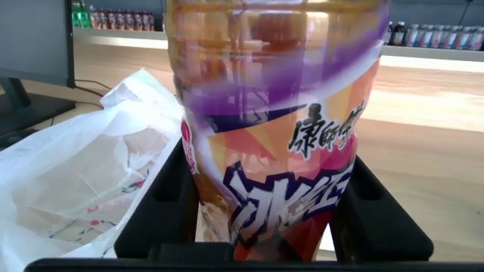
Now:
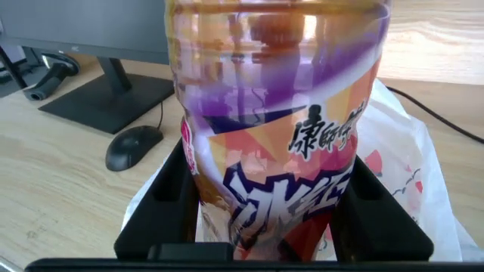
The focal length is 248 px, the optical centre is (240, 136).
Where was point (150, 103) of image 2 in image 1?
[45, 116]
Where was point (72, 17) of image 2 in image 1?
out of view
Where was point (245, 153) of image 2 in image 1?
moved
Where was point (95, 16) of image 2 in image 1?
out of view
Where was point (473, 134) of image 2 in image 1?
hidden
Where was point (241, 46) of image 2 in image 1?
moved
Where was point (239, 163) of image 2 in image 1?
moved
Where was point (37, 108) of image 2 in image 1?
out of view
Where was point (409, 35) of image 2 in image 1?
hidden
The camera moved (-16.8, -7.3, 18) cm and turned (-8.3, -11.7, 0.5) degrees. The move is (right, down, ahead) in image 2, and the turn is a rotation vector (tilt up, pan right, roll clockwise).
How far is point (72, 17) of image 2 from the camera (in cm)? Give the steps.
Same point in image 1: out of view, so can't triangulate
Depth by eye ≈ 40.9 cm
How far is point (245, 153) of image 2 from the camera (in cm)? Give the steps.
Same point in image 1: it moved, so can't triangulate
Depth by eye ≈ 6.9 cm
